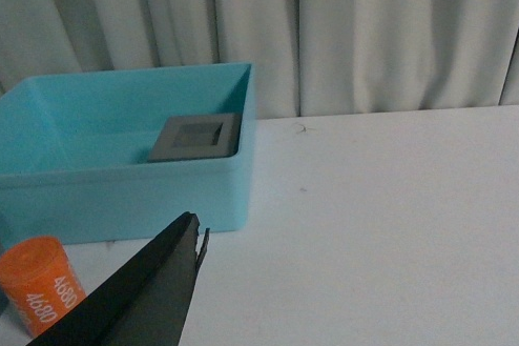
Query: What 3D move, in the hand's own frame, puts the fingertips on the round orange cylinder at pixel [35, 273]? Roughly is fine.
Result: Left by 0.23 m, then down by 0.19 m, then forward by 0.14 m
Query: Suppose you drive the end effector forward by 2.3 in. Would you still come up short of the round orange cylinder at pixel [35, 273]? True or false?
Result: True
